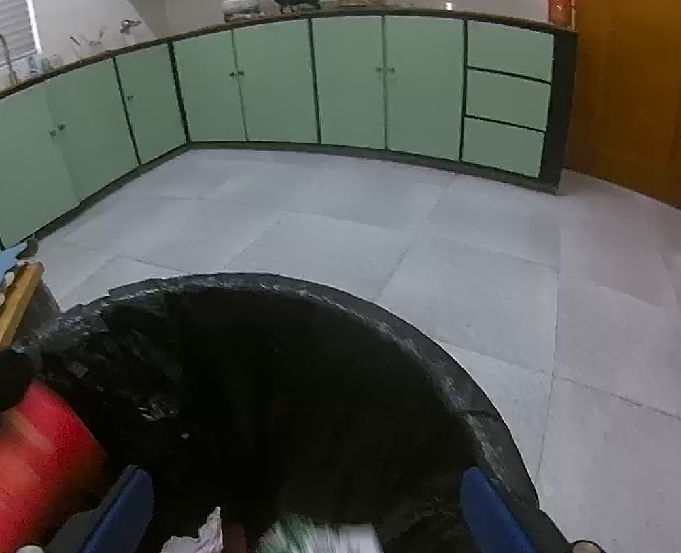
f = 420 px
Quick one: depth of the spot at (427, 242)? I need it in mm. About 1361 mm.
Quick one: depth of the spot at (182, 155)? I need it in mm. About 2426 mm.
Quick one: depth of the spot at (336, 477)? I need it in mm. About 274 mm.
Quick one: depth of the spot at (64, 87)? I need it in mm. About 1568 mm.
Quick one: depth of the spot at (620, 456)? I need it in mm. About 681 mm.
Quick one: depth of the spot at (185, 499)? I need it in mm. About 293 mm.
